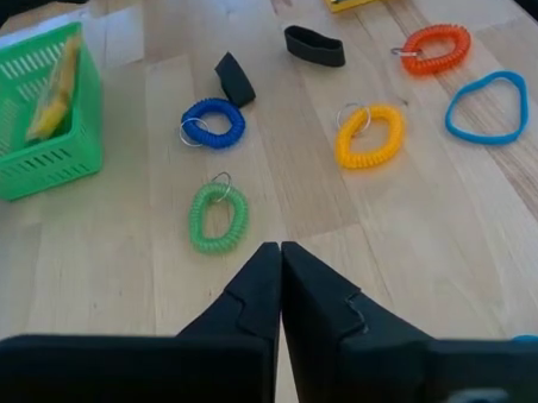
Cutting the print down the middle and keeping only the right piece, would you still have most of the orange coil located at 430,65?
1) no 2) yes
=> 2
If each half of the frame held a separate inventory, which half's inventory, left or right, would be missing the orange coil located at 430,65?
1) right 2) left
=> 2
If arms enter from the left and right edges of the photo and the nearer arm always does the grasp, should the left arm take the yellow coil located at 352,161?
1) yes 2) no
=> 2
